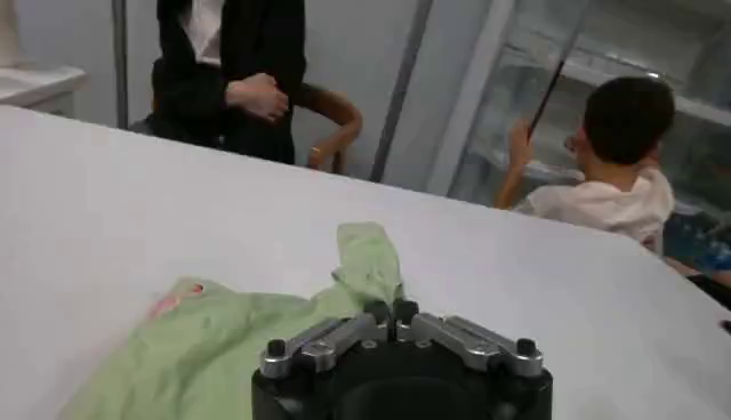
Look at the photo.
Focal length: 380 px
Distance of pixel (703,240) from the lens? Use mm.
1589 millimeters
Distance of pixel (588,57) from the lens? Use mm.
1593 millimeters
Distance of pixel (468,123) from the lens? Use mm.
1705 millimeters
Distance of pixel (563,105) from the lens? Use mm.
1639 millimeters
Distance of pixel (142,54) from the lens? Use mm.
1678 millimeters
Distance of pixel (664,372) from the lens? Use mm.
435 millimeters
